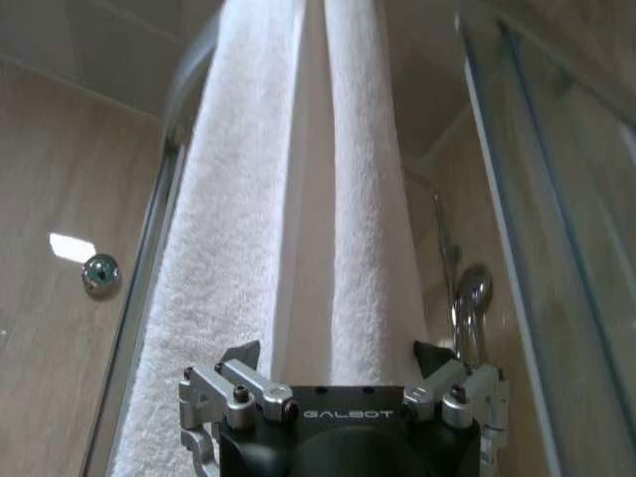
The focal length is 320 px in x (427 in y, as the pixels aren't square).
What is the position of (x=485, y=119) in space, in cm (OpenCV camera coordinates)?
(22.6, -12.8, 43.9)

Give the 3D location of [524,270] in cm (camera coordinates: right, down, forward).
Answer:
(22.9, 2.3, 35.9)

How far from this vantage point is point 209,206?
277 millimetres

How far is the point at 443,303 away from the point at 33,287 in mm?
1183

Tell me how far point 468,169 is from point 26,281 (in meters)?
1.312

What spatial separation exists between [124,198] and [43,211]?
0.652 feet

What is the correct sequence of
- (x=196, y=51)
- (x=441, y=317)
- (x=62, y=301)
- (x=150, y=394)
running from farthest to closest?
(x=441, y=317)
(x=62, y=301)
(x=196, y=51)
(x=150, y=394)

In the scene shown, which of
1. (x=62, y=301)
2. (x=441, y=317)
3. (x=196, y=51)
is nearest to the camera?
(x=196, y=51)

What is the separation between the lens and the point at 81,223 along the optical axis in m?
0.923

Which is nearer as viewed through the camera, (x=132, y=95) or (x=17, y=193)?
(x=17, y=193)

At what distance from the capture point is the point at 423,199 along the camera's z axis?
3.980 ft

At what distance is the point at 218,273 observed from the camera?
25.4 cm

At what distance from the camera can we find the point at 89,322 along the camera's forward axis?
86.2 cm

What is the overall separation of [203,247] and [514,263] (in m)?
0.332

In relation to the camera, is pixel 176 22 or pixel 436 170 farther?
pixel 436 170

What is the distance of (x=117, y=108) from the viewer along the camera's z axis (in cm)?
107.5

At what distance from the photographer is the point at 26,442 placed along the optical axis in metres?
0.744

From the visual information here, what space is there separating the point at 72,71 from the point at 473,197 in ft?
4.315

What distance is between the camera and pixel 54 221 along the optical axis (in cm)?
89.6

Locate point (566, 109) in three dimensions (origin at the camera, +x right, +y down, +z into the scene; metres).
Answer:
(0.462, -0.188, 0.598)

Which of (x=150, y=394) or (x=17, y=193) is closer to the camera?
(x=150, y=394)

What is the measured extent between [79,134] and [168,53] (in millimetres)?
339

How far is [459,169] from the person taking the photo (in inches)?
43.79
